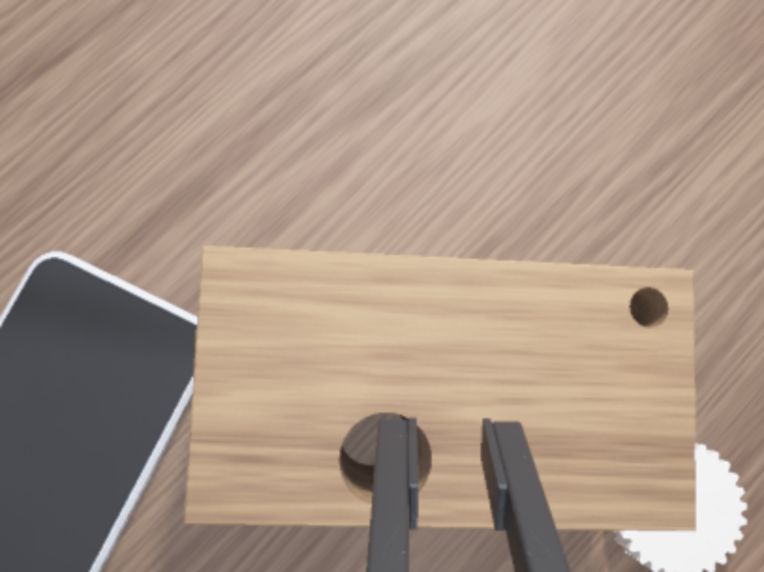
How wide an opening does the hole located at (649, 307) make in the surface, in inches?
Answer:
0.4
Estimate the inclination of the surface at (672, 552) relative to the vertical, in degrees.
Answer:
90
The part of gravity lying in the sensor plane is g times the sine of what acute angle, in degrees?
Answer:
8
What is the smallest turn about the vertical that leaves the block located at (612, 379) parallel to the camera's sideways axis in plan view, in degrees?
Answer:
2
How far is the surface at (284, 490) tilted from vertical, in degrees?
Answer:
90
